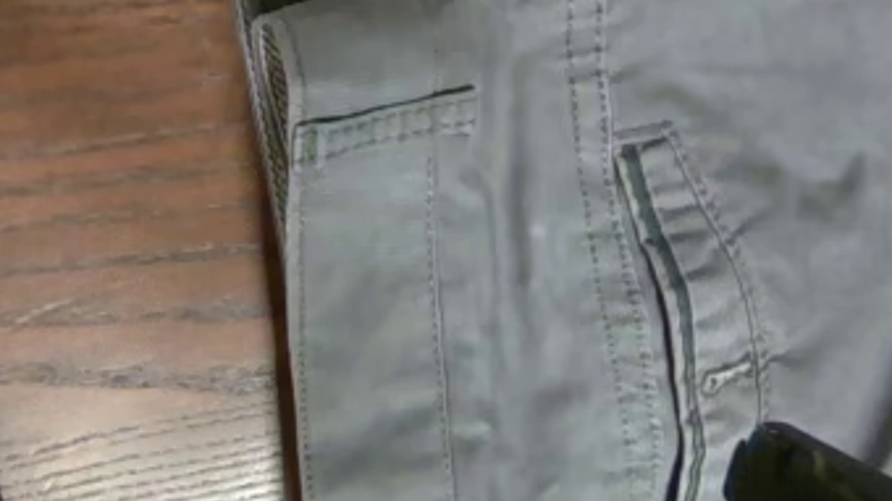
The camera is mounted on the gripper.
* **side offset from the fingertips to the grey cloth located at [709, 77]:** 9.9cm right.
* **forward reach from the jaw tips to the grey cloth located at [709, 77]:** 14.2cm.
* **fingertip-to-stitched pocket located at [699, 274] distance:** 16.1cm.
